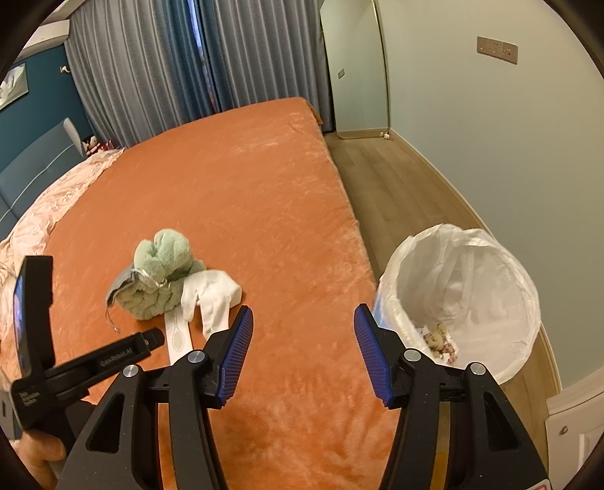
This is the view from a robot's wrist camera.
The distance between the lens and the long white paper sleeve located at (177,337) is 29.0 cm.
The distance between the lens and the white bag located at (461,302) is 37.6 cm.
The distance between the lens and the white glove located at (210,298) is 29.5 cm.
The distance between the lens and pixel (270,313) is 30.5 cm.
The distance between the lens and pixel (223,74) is 140.0 cm.
